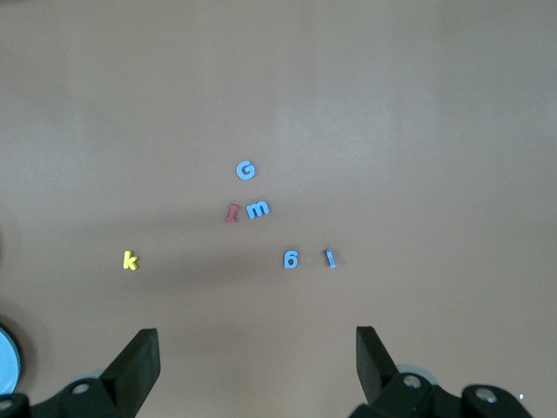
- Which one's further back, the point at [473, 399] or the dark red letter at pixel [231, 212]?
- The dark red letter at pixel [231, 212].
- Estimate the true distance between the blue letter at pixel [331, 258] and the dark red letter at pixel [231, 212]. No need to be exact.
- 196 mm.
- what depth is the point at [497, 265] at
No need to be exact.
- 610 mm.
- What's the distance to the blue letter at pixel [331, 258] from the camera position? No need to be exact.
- 604 mm.
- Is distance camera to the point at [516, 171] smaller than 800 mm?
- Yes.
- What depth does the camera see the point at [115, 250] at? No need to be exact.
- 617 mm.
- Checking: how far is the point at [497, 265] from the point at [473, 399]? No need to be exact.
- 620 mm.
